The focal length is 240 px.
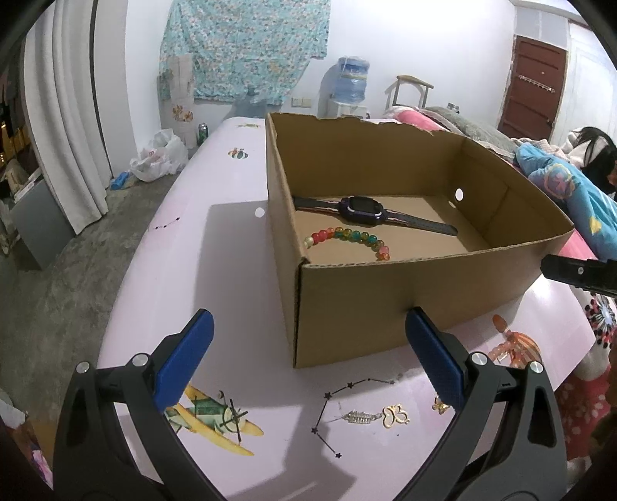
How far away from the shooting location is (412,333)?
10.0 cm

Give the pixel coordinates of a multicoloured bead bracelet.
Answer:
(349, 237)

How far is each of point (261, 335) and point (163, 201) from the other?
24.0cm

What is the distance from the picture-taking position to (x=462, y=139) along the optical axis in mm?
279

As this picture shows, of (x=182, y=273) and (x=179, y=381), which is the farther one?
(x=182, y=273)

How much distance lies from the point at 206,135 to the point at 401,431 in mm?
2047

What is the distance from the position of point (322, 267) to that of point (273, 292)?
5.25 inches

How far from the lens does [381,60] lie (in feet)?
5.009

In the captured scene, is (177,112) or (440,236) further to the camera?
(177,112)

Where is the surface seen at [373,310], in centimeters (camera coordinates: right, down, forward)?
(2.8, 2.9, 10.1)

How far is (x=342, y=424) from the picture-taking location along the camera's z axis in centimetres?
12.2

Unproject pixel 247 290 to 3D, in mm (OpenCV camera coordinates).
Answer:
(-54, 39, 194)

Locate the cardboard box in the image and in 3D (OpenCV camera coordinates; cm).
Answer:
[386, 301], at (3.3, 2.4, 9.6)

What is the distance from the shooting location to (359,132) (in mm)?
254

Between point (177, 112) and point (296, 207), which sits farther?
point (177, 112)

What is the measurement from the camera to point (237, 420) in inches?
4.61

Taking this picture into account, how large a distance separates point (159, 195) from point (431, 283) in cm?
139.6

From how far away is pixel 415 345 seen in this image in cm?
9.5

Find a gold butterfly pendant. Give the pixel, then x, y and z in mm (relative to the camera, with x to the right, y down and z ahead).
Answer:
(396, 415), at (61, 120, 126)

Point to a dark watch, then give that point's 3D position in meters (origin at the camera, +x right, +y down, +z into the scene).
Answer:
(363, 210), at (0.061, -0.040, 0.268)

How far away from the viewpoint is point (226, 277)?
0.664ft
